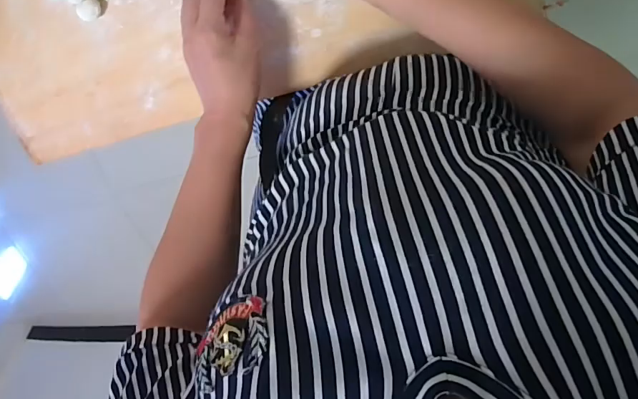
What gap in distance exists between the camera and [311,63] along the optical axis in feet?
1.486

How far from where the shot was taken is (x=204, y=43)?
0.355m

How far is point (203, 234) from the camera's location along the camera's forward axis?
0.373 m

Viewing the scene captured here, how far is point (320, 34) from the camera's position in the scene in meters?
0.434

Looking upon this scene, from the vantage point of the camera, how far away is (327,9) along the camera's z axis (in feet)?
1.380

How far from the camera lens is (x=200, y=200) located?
38.2 cm

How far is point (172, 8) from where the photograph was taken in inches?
16.49

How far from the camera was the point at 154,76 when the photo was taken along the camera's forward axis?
46.5 centimetres

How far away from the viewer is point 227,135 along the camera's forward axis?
1.266ft

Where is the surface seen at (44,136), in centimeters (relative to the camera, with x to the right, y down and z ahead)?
(-37.8, -7.4, 51.7)
